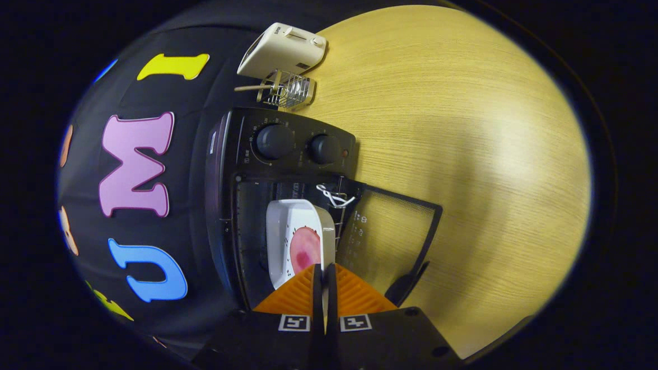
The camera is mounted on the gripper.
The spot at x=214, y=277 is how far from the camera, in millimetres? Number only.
507

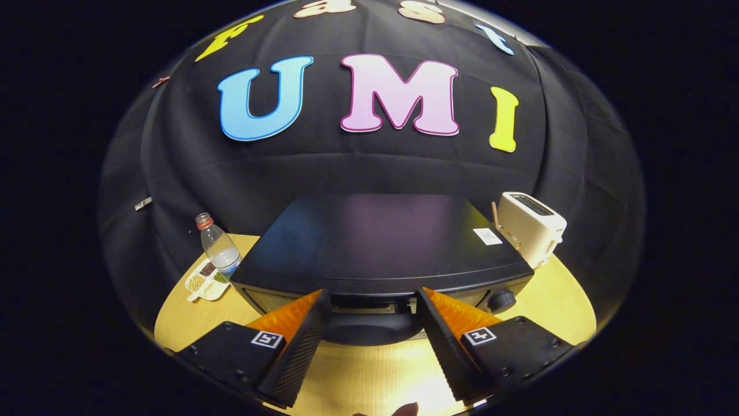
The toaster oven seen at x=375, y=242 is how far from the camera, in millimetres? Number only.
200

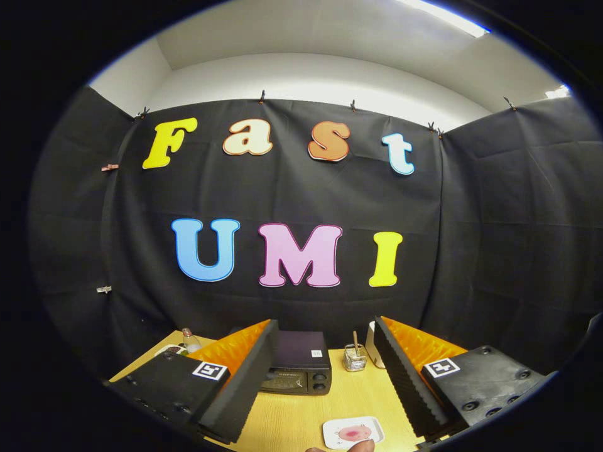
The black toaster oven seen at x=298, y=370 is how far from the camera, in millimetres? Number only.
393

